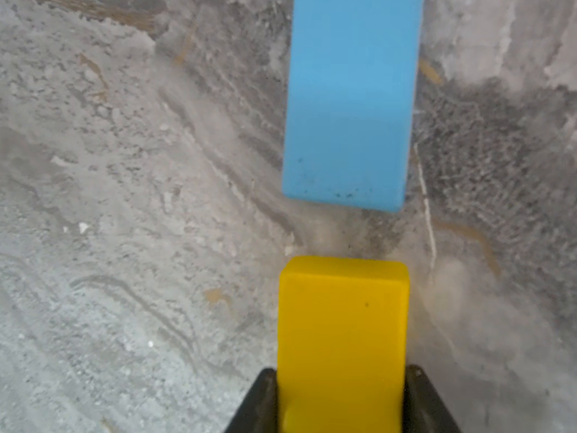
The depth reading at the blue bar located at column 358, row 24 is 7.4 centimeters.
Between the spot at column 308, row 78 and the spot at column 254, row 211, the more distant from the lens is the spot at column 254, row 211.
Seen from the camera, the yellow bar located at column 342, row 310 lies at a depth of 8.1 centimeters.
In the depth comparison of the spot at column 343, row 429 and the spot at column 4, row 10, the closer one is the spot at column 343, row 429.
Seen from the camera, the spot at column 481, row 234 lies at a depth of 8.4 centimeters.
